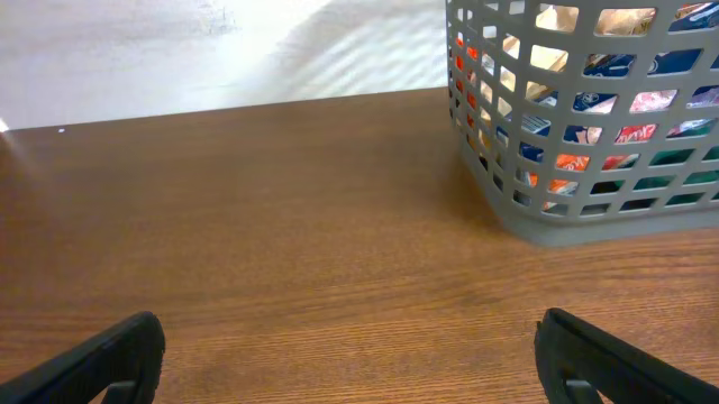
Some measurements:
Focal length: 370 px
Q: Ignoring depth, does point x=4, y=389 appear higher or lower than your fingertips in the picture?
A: Lower.
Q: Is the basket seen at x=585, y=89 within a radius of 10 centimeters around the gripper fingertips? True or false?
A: False.
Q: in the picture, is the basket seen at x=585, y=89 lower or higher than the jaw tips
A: Higher.
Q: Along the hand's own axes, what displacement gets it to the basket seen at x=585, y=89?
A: 13.5 centimeters to the right, then 3.8 centimeters up, then 15.4 centimeters forward.
